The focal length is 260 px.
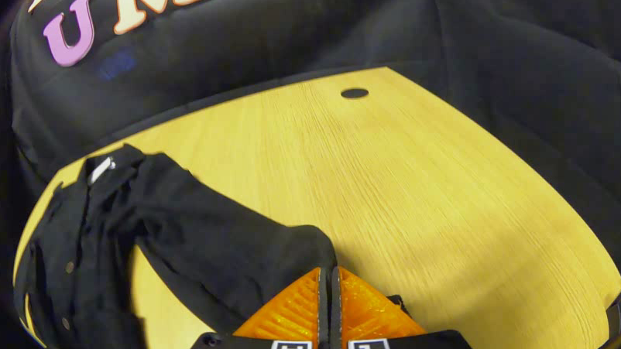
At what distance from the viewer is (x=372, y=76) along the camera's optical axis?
1.781 ft

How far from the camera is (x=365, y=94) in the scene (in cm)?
45.9

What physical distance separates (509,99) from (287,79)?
2.189 feet

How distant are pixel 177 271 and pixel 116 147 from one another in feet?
1.71

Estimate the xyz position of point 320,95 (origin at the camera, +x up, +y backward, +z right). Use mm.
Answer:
(177, -481, 20)

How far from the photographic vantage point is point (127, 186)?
327 mm

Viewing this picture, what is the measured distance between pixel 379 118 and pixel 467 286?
29.5 cm

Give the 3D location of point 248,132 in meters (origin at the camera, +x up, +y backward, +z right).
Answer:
(0.079, -0.406, -0.101)

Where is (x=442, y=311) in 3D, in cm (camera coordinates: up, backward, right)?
(-11.6, -14.6, 9.8)

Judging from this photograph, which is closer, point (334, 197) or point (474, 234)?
point (474, 234)

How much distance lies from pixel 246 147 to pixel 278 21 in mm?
506

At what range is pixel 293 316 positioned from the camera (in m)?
0.09

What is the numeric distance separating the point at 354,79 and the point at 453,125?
285mm

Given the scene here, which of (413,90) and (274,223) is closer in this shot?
(274,223)

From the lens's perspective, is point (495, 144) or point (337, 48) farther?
point (337, 48)

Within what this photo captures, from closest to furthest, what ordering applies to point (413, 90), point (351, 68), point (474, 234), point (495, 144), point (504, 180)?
point (474, 234) < point (504, 180) < point (495, 144) < point (413, 90) < point (351, 68)

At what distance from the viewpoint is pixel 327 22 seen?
0.63m

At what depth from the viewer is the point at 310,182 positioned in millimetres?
283

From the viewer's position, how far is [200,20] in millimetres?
541

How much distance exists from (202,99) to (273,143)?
1.642ft

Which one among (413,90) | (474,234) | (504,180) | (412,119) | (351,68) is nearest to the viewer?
(474,234)

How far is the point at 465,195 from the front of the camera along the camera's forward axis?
23.1 centimetres

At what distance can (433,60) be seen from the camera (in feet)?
2.43
